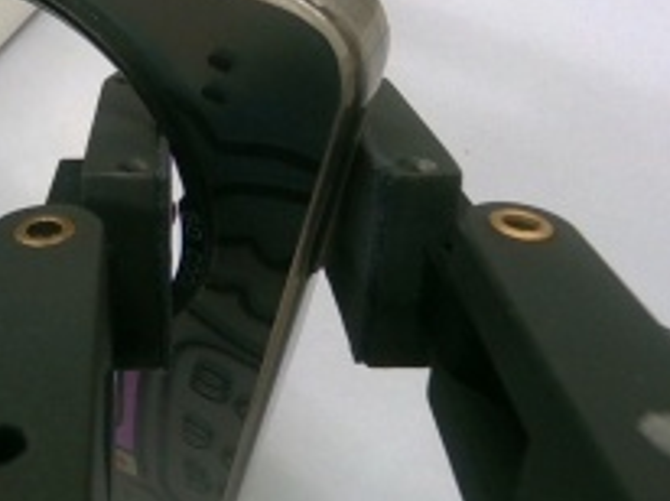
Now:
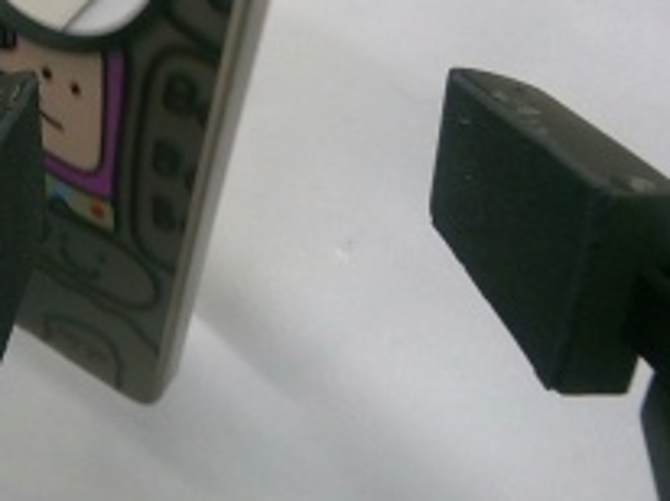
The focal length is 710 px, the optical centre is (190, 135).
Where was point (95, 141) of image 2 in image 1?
moved
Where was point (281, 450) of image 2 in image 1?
hidden
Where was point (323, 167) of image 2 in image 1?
hidden
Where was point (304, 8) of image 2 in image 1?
hidden
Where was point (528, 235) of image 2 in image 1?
on the gripper
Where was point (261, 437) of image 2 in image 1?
hidden
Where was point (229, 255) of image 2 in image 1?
hidden
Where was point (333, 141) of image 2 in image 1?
hidden
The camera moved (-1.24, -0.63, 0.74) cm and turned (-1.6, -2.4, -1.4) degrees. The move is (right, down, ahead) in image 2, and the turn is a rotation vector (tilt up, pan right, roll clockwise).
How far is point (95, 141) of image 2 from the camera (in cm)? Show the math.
Same point in image 1: it moved, so can't triangulate
Estimated depth ~ 13.6 cm
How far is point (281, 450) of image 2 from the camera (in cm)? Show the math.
Same point in image 1: hidden, so can't triangulate
Estimated depth ~ 21.0 cm
